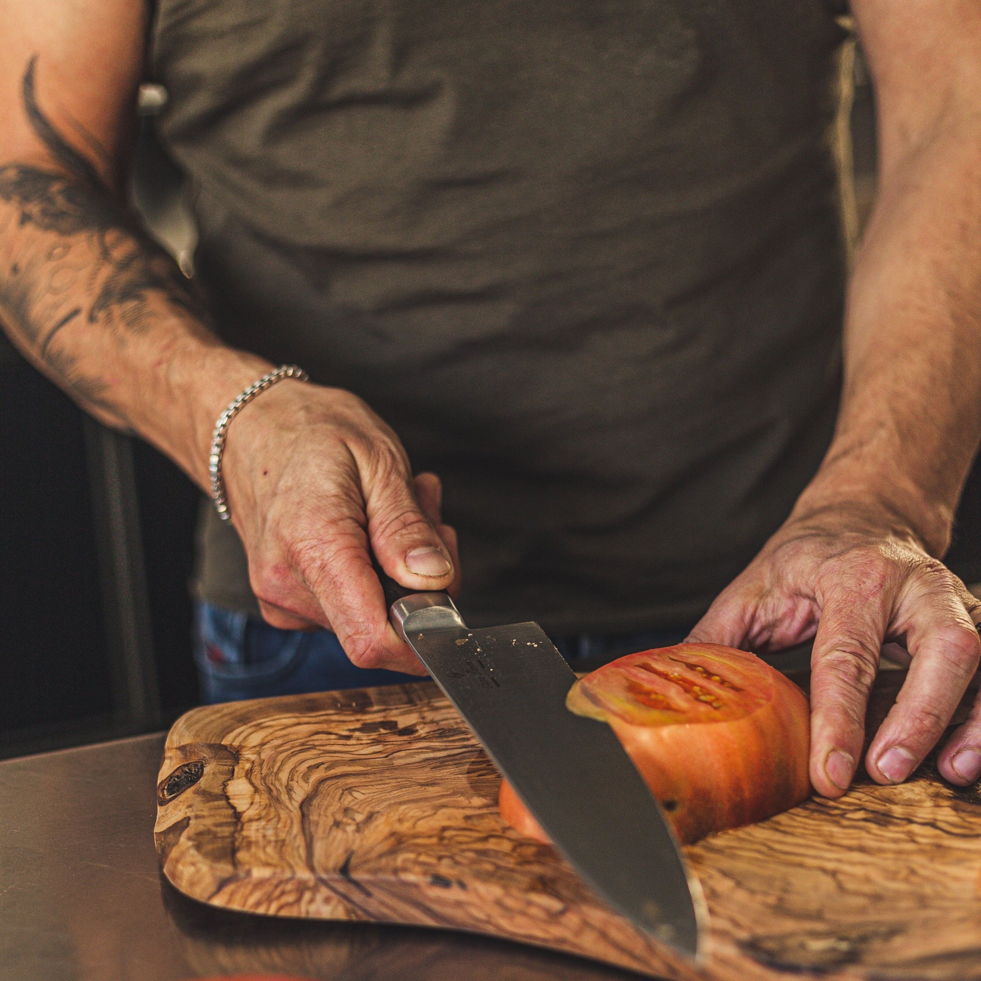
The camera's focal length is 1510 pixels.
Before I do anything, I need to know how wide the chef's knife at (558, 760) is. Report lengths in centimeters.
approximately 3.9 cm

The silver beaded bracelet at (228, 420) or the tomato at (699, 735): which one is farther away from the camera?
the silver beaded bracelet

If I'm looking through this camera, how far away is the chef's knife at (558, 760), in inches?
approximately 20.8 in

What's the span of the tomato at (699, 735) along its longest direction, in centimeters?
approximately 11.2 cm

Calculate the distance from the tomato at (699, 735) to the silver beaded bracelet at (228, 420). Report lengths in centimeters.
approximately 26.4 cm

